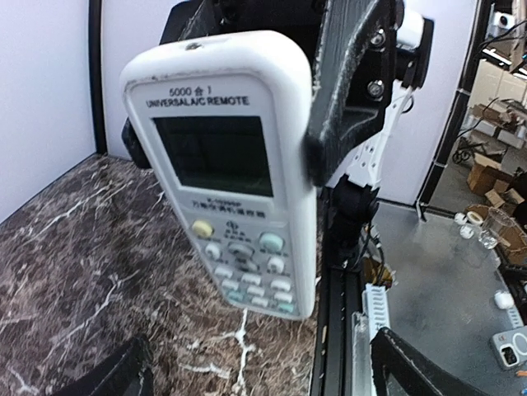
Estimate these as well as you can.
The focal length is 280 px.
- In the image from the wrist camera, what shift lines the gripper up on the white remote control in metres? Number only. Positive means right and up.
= [-0.010, 0.082]
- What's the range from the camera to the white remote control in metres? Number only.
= 0.057
